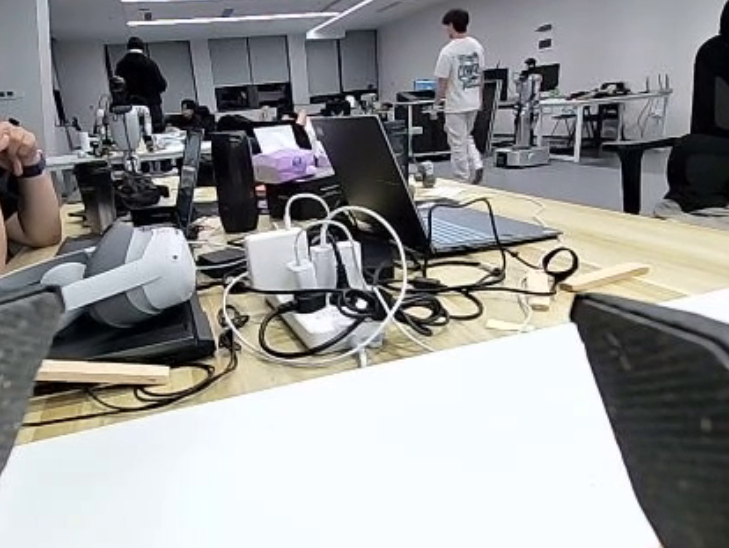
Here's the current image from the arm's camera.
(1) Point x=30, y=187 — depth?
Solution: I'd estimate 38.2 in.
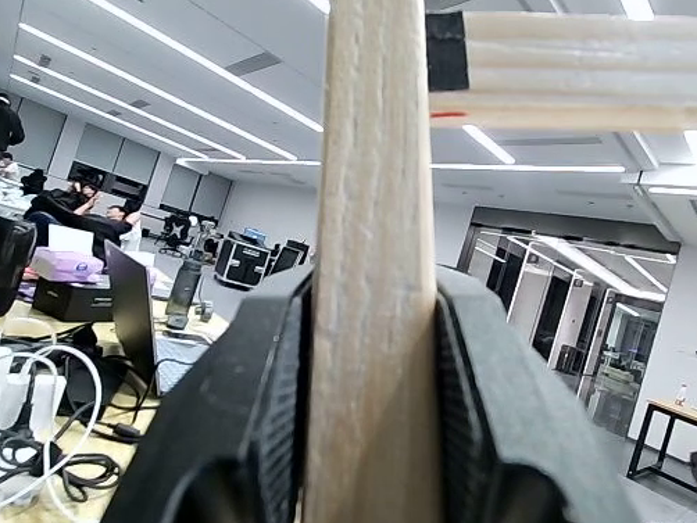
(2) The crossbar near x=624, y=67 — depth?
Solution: I'd estimate 5.0 in.
